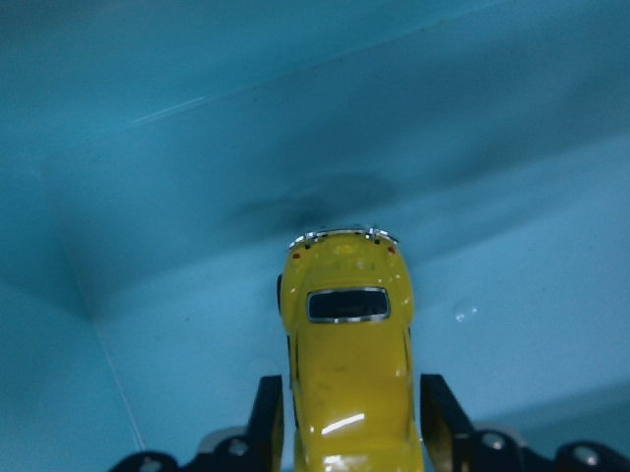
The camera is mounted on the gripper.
1. Estimate depth: the yellow beetle car located at (349, 344). (in centimetres)
13.6 centimetres
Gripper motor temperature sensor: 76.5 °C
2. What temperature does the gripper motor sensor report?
The gripper motor sensor reports a temperature of 76.5 °C.
3. How much distance separates the camera from the spot at (589, 260), in centimetres?
17.8 centimetres
4. I'd like the distance from the camera to the spot at (326, 30). (in centimetres)
15.2 centimetres
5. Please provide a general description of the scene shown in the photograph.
A yellow toy car with a rounded body and a chrome-coloured bumper is seen from above on a smooth blue surface. The two dark fingers of a gripper are positioned on either side of the car at the lower edge of the view.
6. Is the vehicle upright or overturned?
The vehicle is upright.
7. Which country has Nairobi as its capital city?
Kenya
8. What's the 3D distance the spot at (441, 114) to the yellow beetle car located at (349, 344), in centimetres?
9.5 centimetres
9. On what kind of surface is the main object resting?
A smooth blue surface
